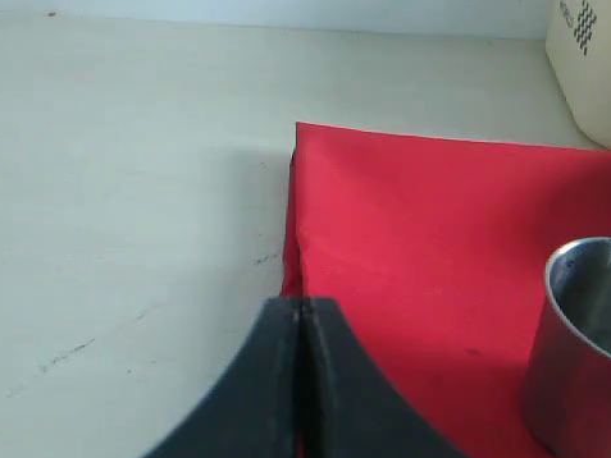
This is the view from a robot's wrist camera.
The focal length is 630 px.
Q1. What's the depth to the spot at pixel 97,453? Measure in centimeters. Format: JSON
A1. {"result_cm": 28.6}

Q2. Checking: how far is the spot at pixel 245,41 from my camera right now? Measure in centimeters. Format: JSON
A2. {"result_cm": 61.2}

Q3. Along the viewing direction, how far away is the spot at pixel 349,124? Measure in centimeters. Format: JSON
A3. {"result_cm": 50.6}

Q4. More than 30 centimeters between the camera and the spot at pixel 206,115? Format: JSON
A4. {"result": true}

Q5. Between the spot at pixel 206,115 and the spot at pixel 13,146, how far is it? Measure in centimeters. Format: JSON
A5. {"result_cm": 14.4}

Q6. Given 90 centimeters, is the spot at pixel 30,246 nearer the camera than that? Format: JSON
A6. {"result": true}

